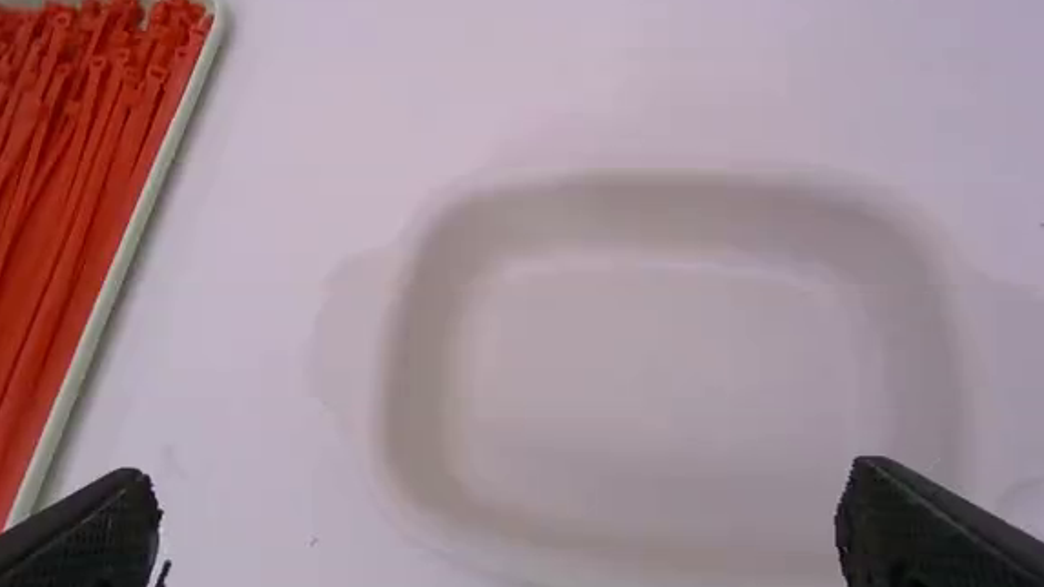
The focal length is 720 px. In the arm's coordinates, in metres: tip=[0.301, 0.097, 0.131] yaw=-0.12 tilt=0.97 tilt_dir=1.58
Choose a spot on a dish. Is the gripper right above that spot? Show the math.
Dish: at (660, 378)
Spot straight below the gripper: (588, 575)
Gap right in the picture: about 0.028 m
Gap up in the picture: about 0.069 m
Picture right, in the arm's axes = (cos(yaw), sin(yaw)) = (cos(-0.12), sin(-0.12)) = (0.993, -0.120)
Picture up, in the arm's axes = (-sin(yaw), cos(yaw)) = (0.120, 0.993)
Move = gap right * picture right + gap up * picture up = 0.028 * (0.993, -0.120) + 0.069 * (0.120, 0.993) = (0.036, 0.065) m
Goal = tip + move = (0.301, 0.097) + (0.036, 0.065) = (0.337, 0.162) m
Distance to move = sqrt(0.036^2 + 0.065^2) = 0.074 m
Lined up (within 0.02 m)? 0.074 >= 0.02, so no
